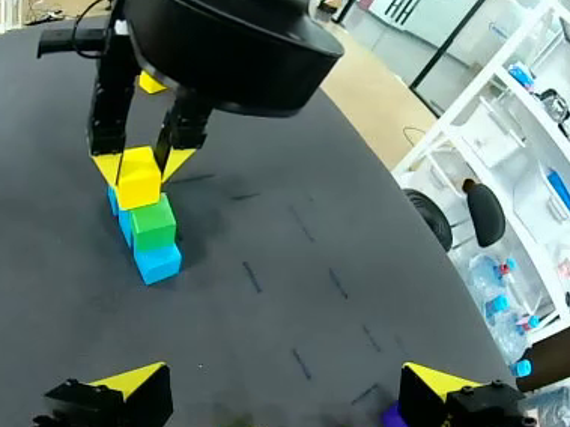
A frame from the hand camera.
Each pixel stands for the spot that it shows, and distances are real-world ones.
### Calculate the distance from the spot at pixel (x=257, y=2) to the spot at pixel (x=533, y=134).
69.6 inches.

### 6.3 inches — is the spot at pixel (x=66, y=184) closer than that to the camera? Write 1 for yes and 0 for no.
0

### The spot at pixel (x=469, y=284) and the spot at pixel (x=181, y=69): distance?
51.1 inches.

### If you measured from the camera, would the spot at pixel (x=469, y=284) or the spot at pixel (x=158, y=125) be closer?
The spot at pixel (x=158, y=125).

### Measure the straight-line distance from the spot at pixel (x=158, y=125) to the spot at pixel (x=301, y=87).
12.3 inches.

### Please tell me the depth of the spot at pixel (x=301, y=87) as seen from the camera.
3.6 inches.

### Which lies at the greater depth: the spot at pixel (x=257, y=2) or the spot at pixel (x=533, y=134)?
The spot at pixel (x=533, y=134).

